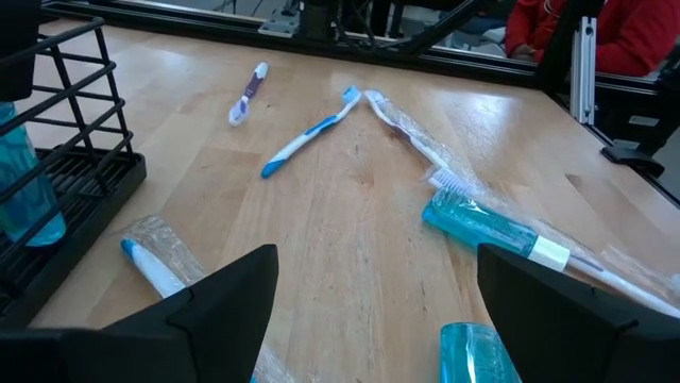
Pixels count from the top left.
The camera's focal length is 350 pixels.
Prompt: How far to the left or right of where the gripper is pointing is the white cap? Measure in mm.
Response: right: 114

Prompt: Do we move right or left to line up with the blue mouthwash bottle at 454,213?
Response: right

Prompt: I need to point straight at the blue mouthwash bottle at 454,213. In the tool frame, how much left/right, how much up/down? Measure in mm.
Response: right: 64, down: 35

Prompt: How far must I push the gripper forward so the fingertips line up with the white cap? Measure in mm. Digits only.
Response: 85

